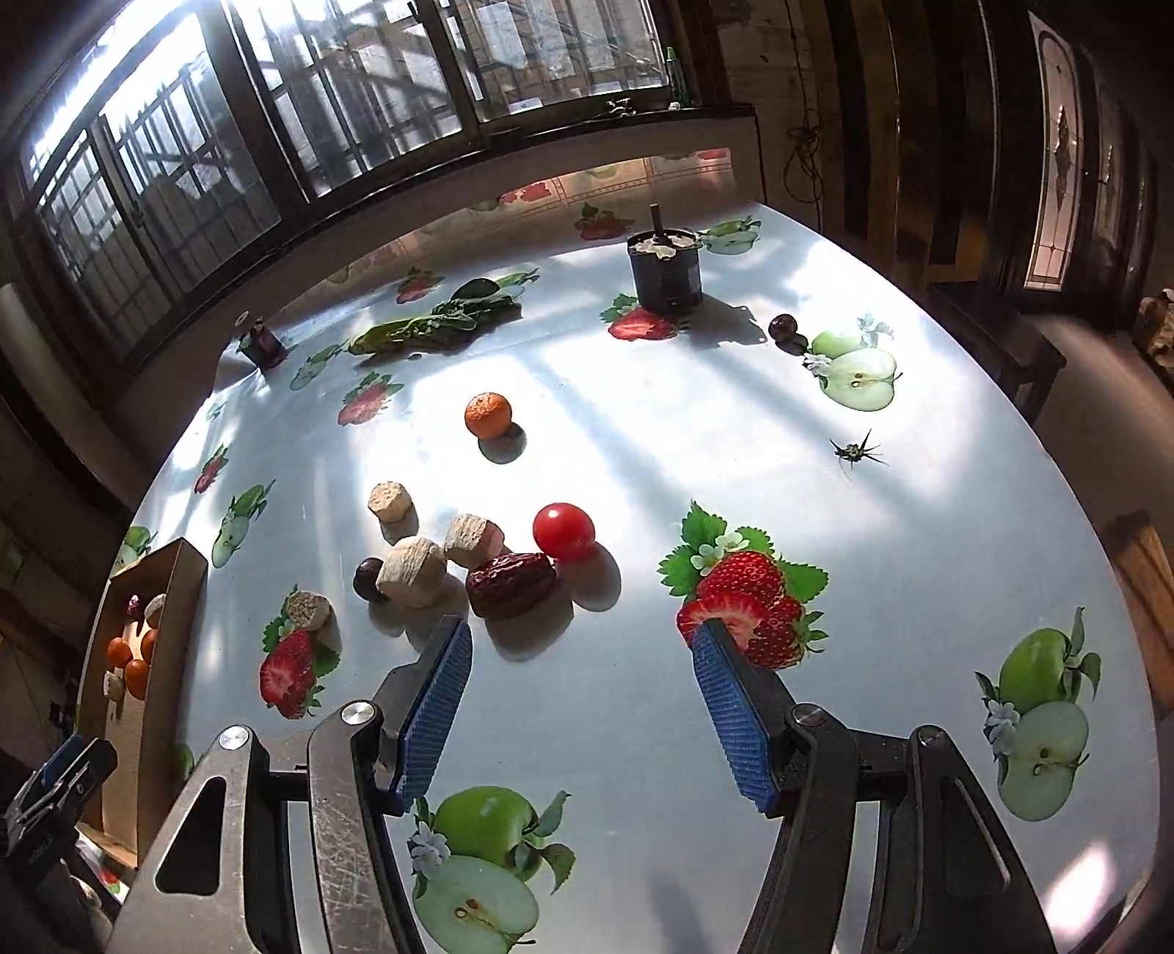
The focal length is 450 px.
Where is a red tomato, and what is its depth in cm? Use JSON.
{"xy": [564, 531], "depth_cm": 21.1}
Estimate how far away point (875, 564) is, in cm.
18.2
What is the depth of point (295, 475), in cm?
34.4
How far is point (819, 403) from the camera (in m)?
0.251
